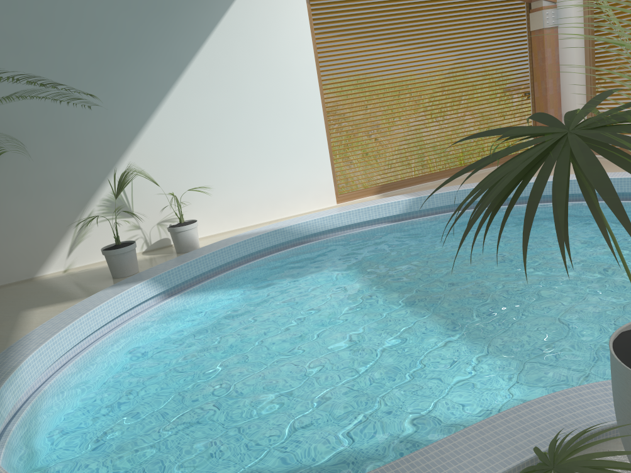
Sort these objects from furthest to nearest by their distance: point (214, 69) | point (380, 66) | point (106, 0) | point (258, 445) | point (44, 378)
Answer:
point (380, 66), point (214, 69), point (106, 0), point (44, 378), point (258, 445)

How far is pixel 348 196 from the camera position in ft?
29.6

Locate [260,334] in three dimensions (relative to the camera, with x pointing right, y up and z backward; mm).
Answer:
(-500, -894, -5097)

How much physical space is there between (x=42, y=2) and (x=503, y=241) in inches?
248

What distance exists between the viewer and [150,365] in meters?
4.84

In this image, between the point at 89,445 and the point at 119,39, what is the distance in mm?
5352

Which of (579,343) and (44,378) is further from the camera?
(44,378)

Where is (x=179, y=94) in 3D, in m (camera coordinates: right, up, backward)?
(-1.85, 1.94, -7.62)

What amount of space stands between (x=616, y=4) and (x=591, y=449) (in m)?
8.49

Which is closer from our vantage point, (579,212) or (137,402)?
(137,402)

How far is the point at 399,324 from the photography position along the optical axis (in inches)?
190

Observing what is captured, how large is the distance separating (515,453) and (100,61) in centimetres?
677

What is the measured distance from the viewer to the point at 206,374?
14.8ft

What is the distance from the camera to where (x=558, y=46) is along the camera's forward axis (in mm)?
9422

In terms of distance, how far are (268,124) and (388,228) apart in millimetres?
2305

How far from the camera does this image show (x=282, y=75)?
319 inches

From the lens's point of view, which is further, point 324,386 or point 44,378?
point 44,378

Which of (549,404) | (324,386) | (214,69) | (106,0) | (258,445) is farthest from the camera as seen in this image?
(214,69)

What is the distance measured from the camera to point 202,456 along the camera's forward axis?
11.3ft

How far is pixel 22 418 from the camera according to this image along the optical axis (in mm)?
4271

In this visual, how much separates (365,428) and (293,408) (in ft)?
1.90

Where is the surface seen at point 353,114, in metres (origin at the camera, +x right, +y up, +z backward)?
(1.08, 3.51, -16.01)

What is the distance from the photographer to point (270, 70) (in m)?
8.02
